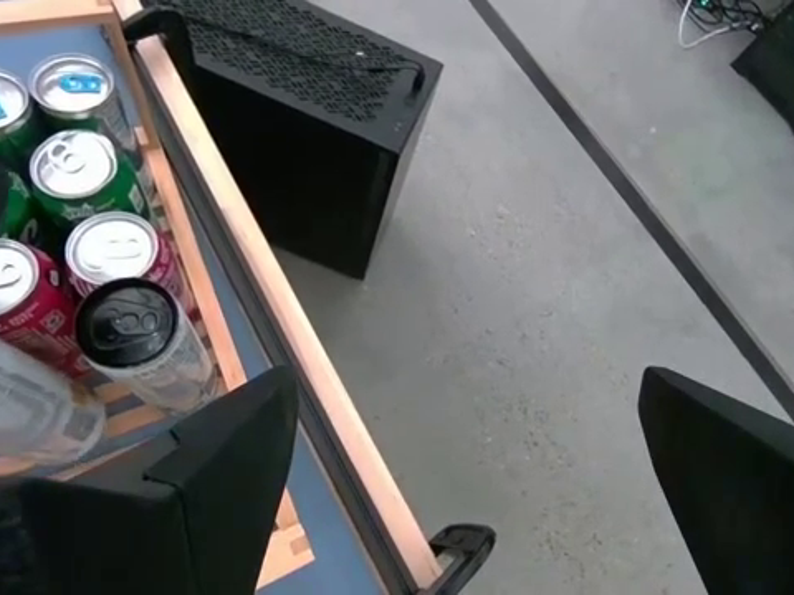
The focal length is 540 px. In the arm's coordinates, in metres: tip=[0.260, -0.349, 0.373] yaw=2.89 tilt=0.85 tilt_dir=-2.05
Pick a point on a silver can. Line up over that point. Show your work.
Silver can: at (71, 80)
Spot straight below the gripper: (319, 522)
Gap right in the image: about -0.208 m
Gap up in the image: about 0.269 m
Image right, in the arm's axes = (cos(yaw), sin(yaw)) = (cos(2.89), sin(2.89)) = (-0.969, 0.249)
Image up, in the arm's axes = (-sin(yaw), cos(yaw)) = (-0.249, -0.969)
Move = gap right * image right + gap up * image up = -0.208 * (-0.969, 0.249) + 0.269 * (-0.249, -0.969) = (0.135, -0.312) m
Goal = tip + move = (0.260, -0.349) + (0.135, -0.312) = (0.395, -0.661) m
Distance to move = sqrt(0.135^2 + (-0.312)^2) = 0.340 m
Lined up before the move (within 0.02 m)? 0.340 >= 0.02, so no
